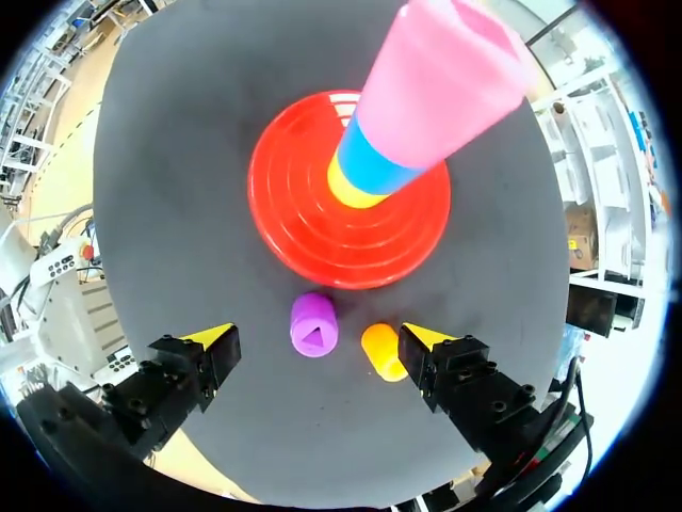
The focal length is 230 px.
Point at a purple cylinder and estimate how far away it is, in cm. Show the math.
Pixel: (314, 321)
Opposite edges: (290, 325), (338, 325)
Size in the image = 338 - 290 = 48 px
True size ~ 3.1 cm
Depth = focal length * true size / size in the image = 230 * 3.1 / 48 = 14.9 cm
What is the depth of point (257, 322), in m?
0.187
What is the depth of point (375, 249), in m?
0.166
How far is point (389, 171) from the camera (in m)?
0.083
